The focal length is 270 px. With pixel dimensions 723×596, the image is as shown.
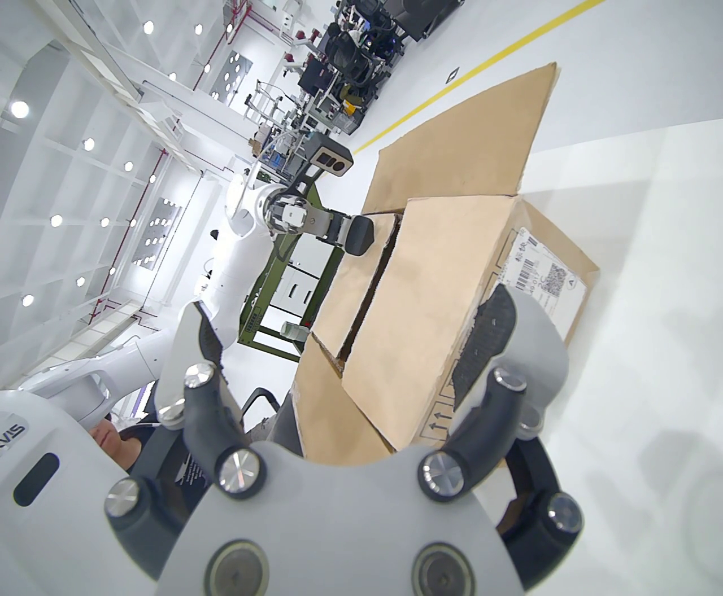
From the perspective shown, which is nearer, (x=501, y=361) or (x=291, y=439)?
(x=501, y=361)

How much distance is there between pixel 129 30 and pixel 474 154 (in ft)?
20.194

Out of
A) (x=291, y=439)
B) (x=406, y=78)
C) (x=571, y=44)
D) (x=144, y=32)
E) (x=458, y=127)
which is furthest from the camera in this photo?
(x=144, y=32)

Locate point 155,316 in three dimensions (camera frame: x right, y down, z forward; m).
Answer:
(-4.482, 0.662, 6.029)

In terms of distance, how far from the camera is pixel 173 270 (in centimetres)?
610.8

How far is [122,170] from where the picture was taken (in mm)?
5292

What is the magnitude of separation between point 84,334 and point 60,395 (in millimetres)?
7105

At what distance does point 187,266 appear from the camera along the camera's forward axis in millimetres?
6123

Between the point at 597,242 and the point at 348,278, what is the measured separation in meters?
0.319

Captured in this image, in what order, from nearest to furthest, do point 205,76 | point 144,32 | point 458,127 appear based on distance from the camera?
point 458,127 < point 144,32 < point 205,76

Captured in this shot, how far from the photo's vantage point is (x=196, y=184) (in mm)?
6121

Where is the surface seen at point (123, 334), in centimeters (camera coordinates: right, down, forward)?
(-495.3, 102.3, 566.5)

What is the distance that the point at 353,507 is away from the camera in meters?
0.051

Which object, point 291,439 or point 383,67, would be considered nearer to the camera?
point 291,439

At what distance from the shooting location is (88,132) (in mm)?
4103

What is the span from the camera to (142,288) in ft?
19.968

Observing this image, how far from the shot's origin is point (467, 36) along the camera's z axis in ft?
7.250

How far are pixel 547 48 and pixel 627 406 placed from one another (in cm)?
197.5

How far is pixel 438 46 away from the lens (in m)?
2.761

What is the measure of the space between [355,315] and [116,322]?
24.252 ft

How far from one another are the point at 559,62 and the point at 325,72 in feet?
12.398

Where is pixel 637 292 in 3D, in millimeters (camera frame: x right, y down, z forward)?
(274, 4, 234)
